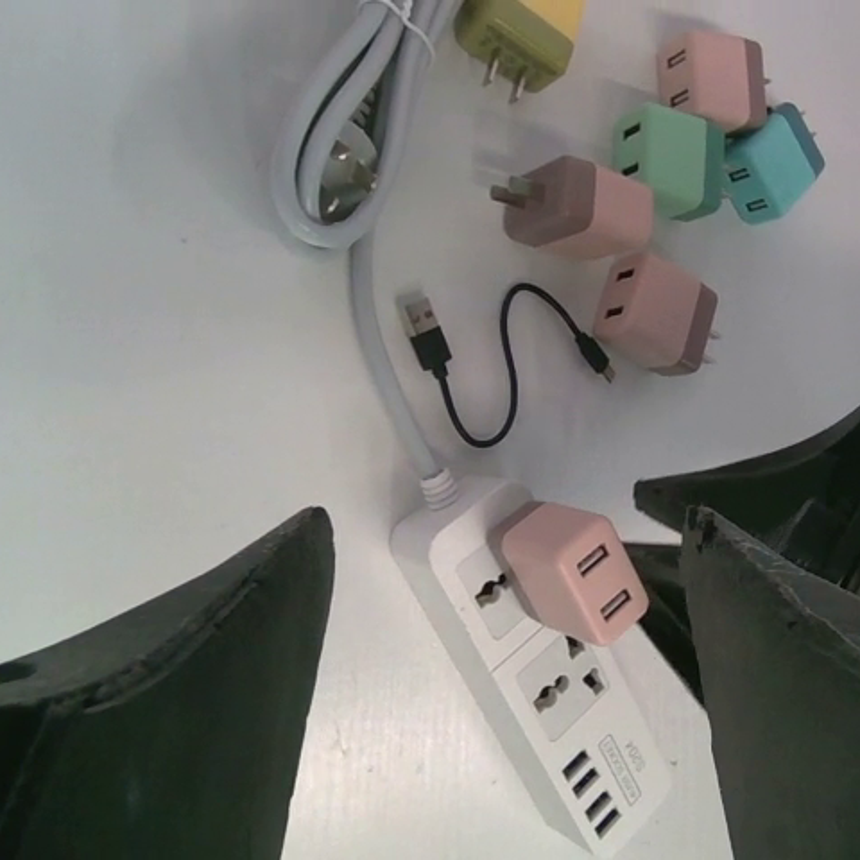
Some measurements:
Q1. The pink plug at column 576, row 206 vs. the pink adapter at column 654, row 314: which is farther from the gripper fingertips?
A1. The pink adapter

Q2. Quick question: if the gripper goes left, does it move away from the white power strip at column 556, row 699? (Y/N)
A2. Y

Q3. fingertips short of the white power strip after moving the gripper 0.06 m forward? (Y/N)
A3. N

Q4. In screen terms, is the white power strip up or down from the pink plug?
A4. Down

